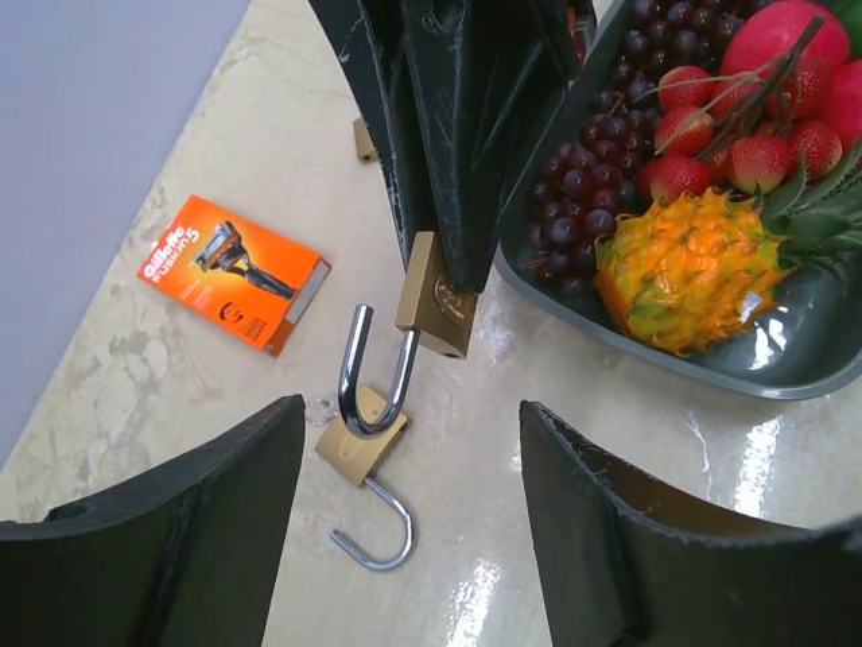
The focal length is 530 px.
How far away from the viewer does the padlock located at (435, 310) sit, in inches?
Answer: Roughly 6.3 inches.
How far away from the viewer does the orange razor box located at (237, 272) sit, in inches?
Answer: Roughly 19.0 inches.
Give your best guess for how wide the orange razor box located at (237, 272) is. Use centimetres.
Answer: Roughly 9.7 centimetres.
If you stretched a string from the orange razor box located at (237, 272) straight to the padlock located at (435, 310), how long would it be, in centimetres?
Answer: Roughly 37.4 centimetres.
